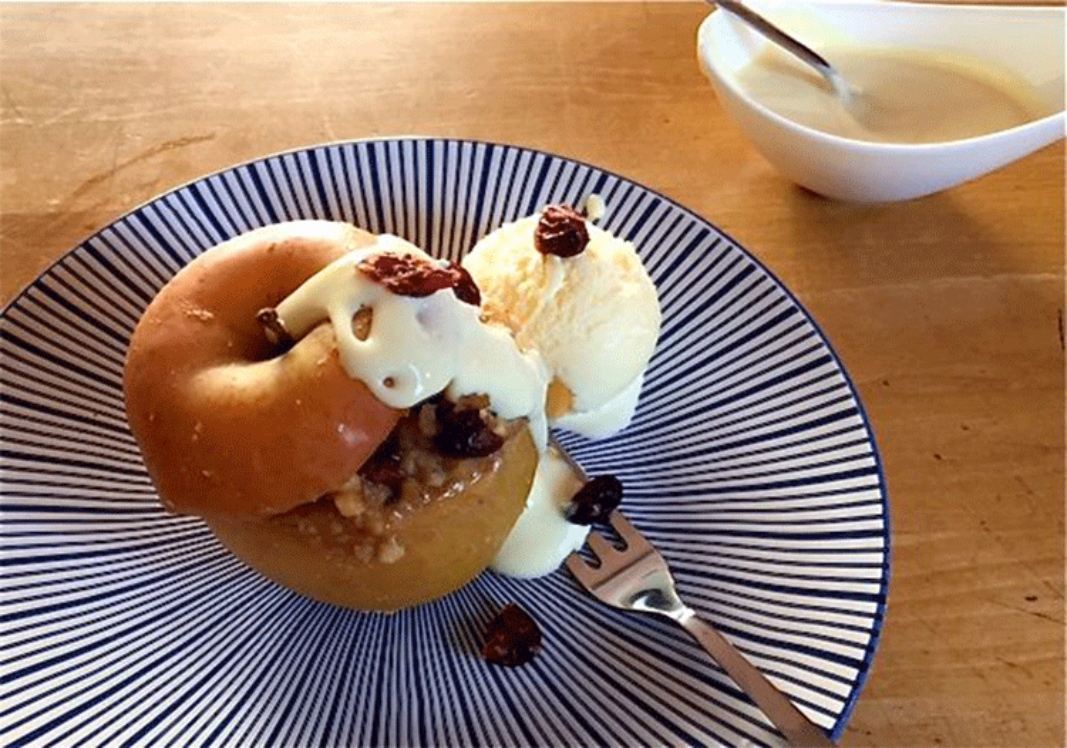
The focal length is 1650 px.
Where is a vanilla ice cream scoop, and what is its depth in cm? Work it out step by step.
Position in the image: (574, 312)
Endpoints: (522, 221), (630, 417)
Apparent size = sqrt((630 - 522)^2 + (417 - 221)^2) = 224 px
Actual size: about 4.9 cm
Depth = focal length * actual size / apparent size = 1650 * 4.9 / 224 = 36.1 cm
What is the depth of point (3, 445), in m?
0.356
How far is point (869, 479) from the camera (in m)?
0.348
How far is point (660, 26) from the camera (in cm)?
48.5
